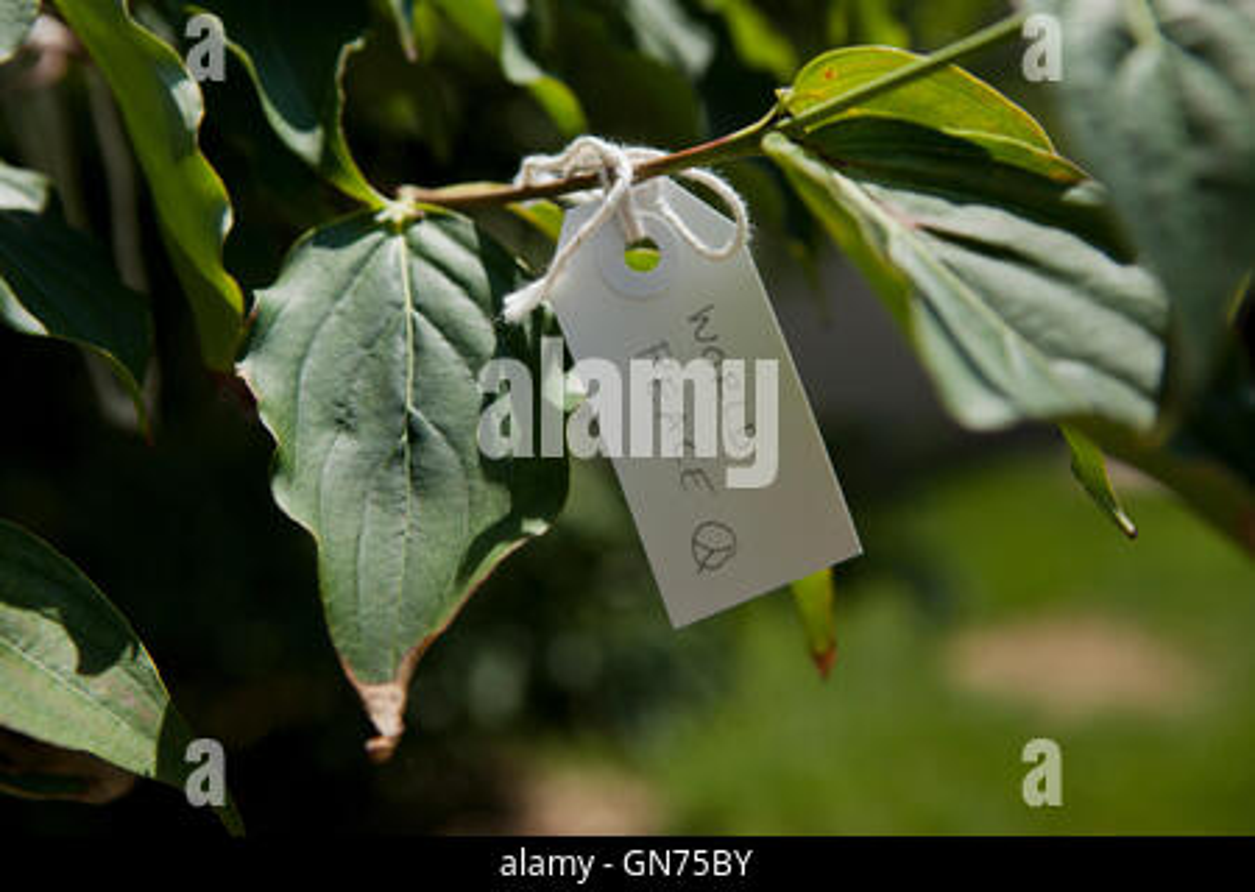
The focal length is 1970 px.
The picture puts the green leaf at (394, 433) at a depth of thirty-six centimetres.
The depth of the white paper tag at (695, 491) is thirty-eight centimetres.
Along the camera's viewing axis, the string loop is thirty-seven centimetres out.
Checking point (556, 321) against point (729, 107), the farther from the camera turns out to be point (729, 107).
